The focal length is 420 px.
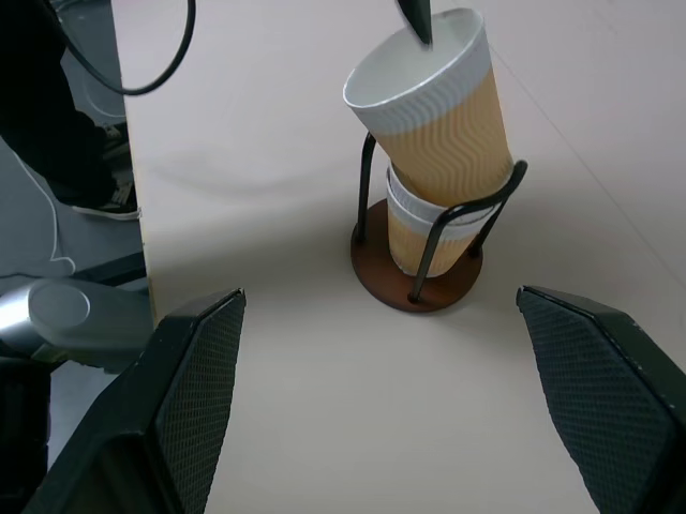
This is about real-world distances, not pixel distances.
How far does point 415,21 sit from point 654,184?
0.306 m

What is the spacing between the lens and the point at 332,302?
0.325 m

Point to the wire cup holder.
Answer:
(418, 281)

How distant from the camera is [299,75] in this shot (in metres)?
0.432

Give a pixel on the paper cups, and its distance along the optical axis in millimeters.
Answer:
(434, 140), 198 millimeters

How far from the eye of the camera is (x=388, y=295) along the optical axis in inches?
12.56

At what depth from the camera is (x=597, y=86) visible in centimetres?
42.5

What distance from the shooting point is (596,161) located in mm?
381

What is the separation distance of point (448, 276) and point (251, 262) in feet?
0.512

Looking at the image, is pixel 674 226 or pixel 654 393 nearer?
pixel 654 393

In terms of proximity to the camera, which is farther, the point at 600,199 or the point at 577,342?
the point at 600,199

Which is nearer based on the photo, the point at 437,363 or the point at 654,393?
the point at 654,393

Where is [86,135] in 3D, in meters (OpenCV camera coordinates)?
(-0.597, -0.294, 0.992)

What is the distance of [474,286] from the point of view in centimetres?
32.7

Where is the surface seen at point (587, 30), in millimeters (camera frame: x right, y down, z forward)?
(278, -254, 462)

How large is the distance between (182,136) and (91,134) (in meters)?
0.803

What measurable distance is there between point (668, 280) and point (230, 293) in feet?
1.214

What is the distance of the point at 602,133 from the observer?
0.397m

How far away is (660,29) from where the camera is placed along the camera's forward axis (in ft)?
1.515
